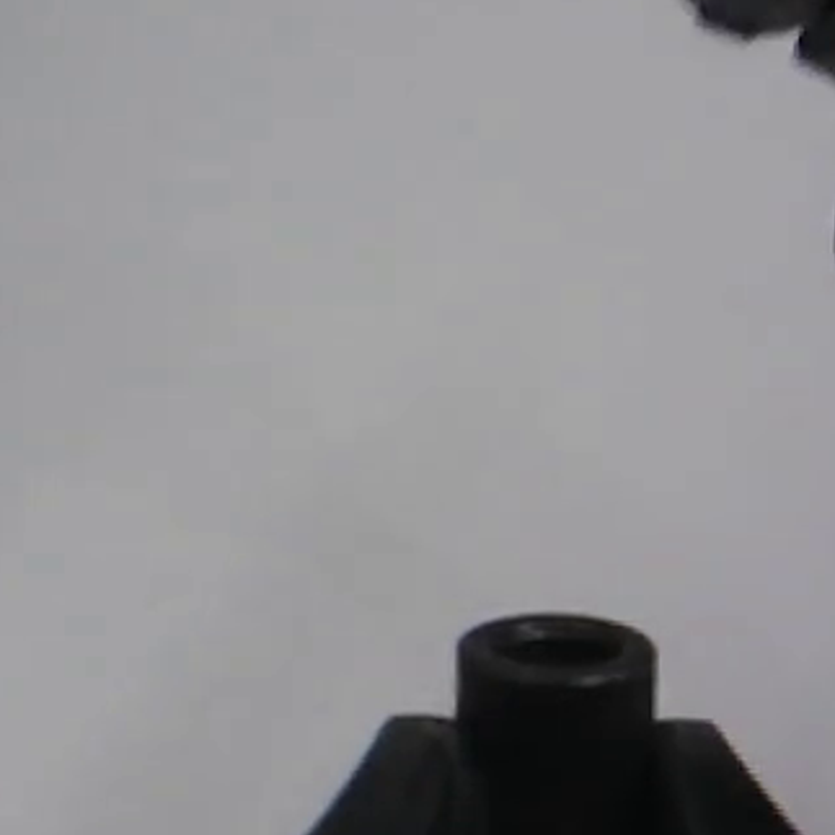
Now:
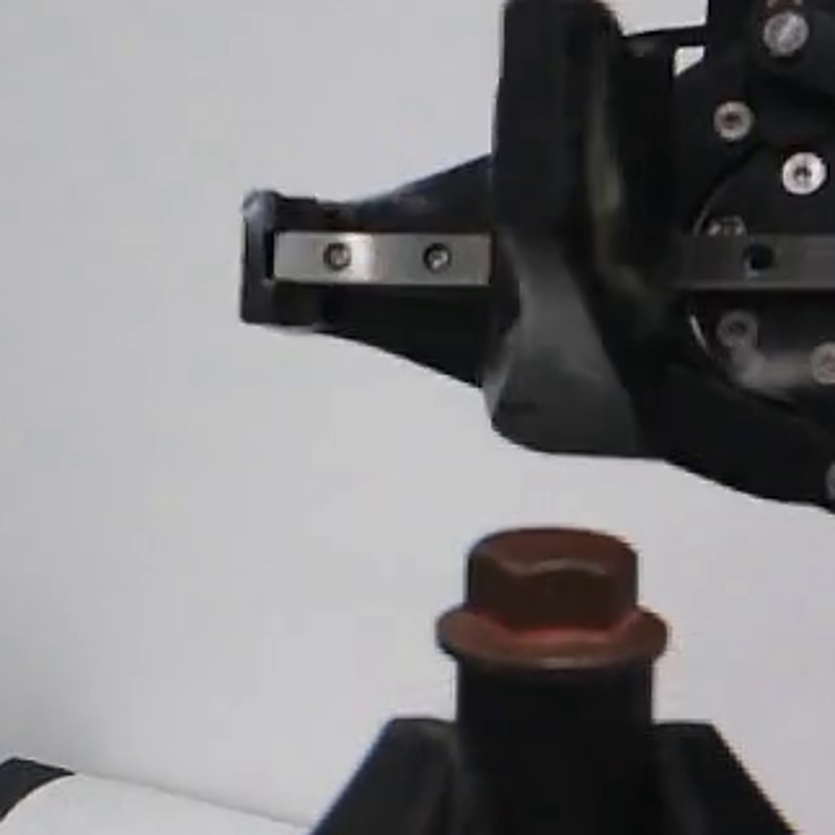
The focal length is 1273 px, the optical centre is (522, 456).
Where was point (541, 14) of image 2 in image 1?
moved
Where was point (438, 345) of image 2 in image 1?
moved
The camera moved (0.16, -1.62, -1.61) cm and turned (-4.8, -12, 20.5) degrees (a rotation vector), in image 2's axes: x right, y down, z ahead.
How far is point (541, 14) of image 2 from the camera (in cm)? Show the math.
Match in image 1: it moved, so can't triangulate
Depth by eye ≈ 10.7 cm
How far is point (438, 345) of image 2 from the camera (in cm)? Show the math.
Match in image 1: it moved, so can't triangulate
Depth by eye ≈ 18.7 cm
